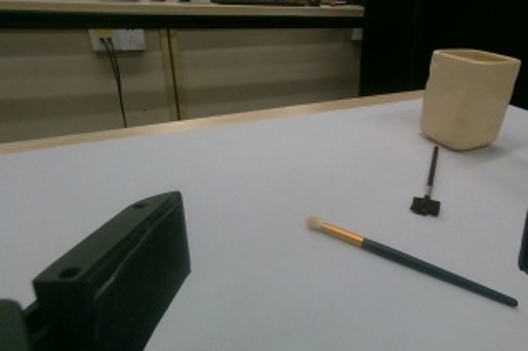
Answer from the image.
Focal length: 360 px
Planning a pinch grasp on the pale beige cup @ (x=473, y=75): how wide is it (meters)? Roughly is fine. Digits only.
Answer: 0.10
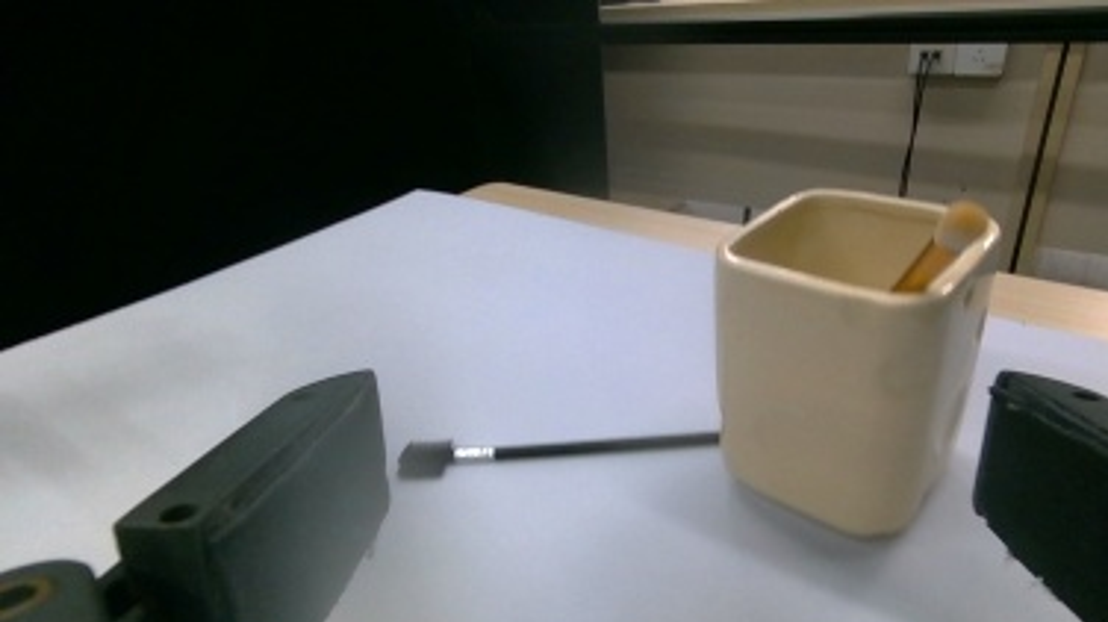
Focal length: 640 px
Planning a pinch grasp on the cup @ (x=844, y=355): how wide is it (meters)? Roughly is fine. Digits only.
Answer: 0.09
